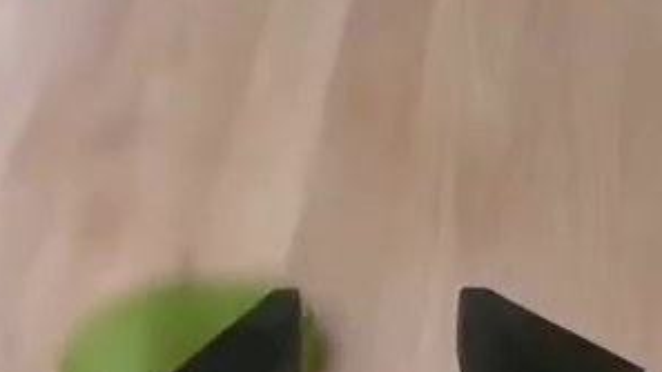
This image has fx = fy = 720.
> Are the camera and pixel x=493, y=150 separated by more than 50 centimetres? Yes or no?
No.
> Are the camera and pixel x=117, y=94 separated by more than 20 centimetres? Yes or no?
Yes.
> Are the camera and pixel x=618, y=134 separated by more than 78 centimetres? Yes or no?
No.
